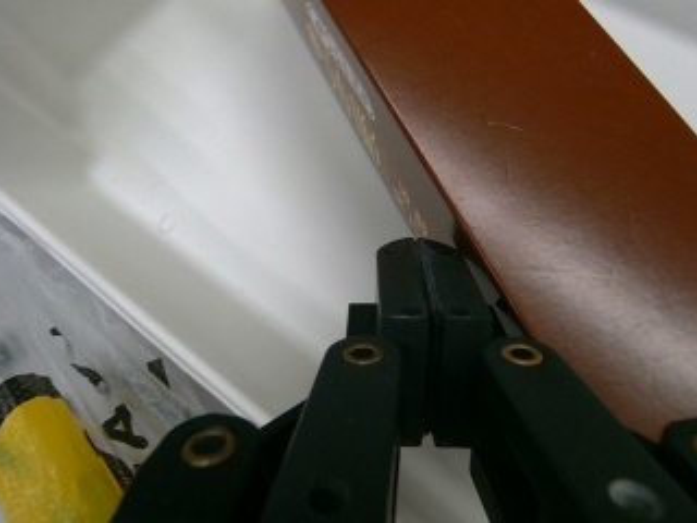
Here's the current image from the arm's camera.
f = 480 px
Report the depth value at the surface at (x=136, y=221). ~0.155 m
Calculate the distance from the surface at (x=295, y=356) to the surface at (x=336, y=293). ~0.022 m
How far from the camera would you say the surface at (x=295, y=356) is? ~0.136 m
